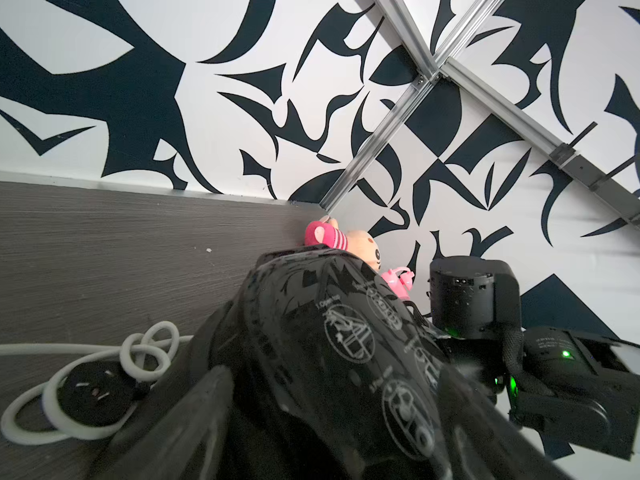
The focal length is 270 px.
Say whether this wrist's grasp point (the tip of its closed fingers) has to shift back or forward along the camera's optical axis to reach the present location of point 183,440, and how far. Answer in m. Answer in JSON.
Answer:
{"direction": "back", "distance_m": 0.029}

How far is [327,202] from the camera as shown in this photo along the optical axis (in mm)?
821

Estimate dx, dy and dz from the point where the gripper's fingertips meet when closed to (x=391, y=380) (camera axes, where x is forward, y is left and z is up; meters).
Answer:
(0.006, -0.024, -0.002)

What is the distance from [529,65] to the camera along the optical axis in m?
0.54

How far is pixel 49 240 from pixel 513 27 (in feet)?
2.81

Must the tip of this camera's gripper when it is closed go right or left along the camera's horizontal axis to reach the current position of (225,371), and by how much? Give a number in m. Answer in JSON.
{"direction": "left", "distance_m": 0.035}

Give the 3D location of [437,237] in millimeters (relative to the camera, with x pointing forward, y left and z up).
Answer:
(658, -293, 7)

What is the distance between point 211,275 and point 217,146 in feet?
0.73

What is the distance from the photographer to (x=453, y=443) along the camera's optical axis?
0.08 meters

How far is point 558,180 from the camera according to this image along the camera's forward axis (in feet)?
1.70

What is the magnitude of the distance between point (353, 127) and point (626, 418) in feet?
2.04

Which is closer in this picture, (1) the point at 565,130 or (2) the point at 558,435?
(2) the point at 558,435

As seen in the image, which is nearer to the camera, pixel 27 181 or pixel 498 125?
pixel 27 181

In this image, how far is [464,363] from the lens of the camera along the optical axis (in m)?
0.23

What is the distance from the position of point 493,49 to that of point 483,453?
0.76 metres

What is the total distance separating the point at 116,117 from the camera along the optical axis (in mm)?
352

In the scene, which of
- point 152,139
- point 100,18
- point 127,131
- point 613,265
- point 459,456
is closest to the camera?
point 459,456

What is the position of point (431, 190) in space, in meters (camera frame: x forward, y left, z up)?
(0.661, -0.280, 0.117)

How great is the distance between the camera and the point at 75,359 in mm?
237

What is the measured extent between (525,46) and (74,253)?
0.83 metres

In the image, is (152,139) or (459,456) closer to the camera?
(459,456)

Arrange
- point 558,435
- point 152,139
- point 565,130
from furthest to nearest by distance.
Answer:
point 565,130, point 152,139, point 558,435

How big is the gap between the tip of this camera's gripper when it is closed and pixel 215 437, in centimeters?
3.8

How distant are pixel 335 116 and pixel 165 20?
35.8cm

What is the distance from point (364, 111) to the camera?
0.64m

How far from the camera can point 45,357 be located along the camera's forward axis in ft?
0.75

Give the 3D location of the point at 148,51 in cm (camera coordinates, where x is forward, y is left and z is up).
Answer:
(32.0, 20.6, 21.2)
